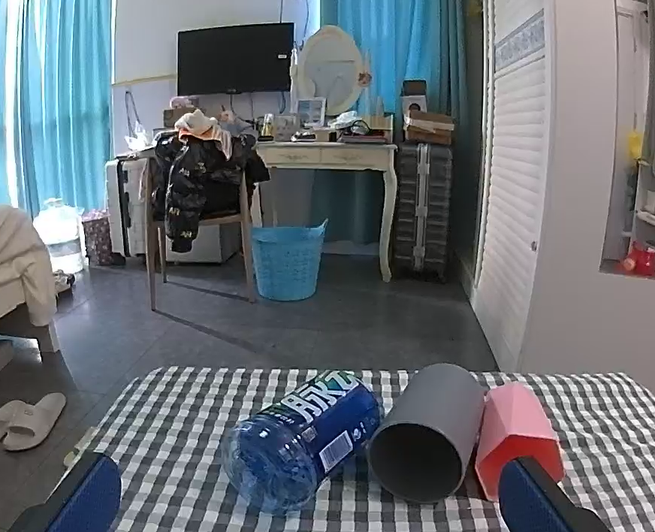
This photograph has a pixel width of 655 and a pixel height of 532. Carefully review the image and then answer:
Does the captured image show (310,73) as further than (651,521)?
Yes

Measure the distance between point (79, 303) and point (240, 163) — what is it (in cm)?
108.3

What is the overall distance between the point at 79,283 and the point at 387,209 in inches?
68.49

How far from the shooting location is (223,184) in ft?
5.966

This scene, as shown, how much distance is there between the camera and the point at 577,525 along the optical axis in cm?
7.0

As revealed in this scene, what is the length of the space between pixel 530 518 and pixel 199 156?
5.706ft

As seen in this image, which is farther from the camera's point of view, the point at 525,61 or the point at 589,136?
the point at 525,61

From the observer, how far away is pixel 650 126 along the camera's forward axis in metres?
1.029

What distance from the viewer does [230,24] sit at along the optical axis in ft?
8.442

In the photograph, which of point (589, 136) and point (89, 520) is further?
point (589, 136)

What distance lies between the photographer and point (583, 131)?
106.4 cm

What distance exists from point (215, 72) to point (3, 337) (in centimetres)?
192.5

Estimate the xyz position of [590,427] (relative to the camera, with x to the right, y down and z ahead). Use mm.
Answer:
(259, 147, 378)

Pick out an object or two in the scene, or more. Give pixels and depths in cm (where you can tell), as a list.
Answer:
- blue water bottle (303, 448)
- grey round cup (425, 436)
- pink hexagonal cup (517, 440): 28.1 cm
- wardrobe (521, 112): 139.6 cm

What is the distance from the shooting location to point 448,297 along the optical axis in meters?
2.241

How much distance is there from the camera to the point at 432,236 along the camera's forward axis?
2.359 meters

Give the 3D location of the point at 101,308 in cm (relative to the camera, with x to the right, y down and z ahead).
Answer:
(-106.8, 17.9, 200.7)

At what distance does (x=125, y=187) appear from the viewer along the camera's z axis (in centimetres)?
252.7
